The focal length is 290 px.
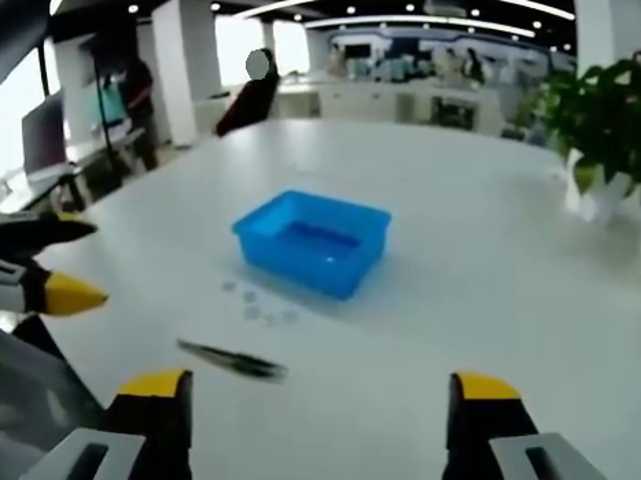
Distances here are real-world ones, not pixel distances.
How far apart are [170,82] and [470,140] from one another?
4021 millimetres

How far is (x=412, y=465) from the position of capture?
16.2cm

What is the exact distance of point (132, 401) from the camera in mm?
65

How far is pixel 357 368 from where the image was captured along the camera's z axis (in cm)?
24.7

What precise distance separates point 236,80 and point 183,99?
1.203m

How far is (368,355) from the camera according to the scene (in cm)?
25.7

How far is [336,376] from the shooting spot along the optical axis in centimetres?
24.1

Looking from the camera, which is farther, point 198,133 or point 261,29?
point 261,29

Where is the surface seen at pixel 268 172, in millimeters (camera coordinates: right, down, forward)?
(-124, -161, 671)

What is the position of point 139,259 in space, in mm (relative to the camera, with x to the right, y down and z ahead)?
(-296, 35, 409)

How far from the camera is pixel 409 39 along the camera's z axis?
3.935 metres

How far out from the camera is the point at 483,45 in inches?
135.83

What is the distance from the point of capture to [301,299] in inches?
12.86

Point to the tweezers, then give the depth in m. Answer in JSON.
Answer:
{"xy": [231, 360], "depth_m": 0.259}

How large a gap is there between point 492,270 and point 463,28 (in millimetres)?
5298

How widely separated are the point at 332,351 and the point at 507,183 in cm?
56.3

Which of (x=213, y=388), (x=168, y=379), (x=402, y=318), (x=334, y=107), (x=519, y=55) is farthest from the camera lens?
(x=519, y=55)
